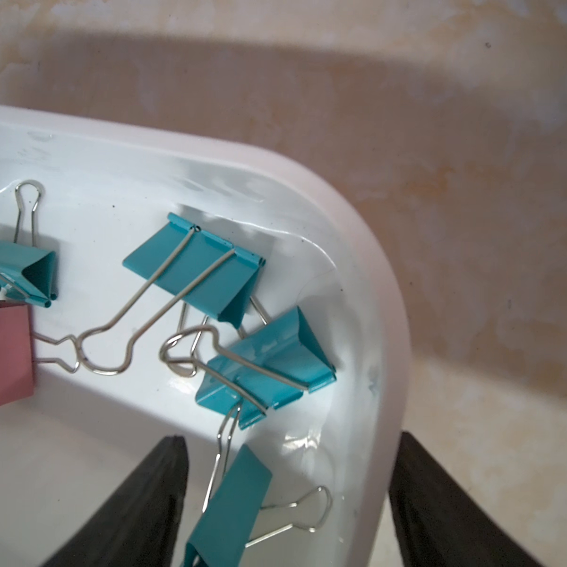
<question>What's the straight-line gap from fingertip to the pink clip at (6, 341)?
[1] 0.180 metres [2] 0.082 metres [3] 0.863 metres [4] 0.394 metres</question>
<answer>1</answer>
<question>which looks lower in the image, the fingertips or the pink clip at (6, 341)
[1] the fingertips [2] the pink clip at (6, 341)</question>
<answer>1</answer>
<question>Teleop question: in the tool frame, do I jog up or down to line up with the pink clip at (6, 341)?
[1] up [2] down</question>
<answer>2</answer>
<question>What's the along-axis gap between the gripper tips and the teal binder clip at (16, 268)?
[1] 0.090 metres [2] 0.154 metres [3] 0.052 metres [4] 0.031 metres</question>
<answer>1</answer>
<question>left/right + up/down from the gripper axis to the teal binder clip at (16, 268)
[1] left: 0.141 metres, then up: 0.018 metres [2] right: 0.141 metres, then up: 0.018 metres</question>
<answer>1</answer>
